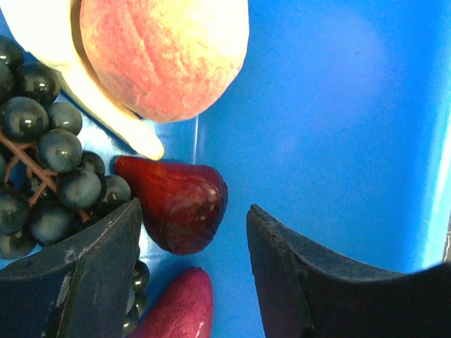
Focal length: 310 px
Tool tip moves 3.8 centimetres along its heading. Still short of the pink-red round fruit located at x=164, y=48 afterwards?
nope
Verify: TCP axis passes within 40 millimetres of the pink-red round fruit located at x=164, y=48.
nope
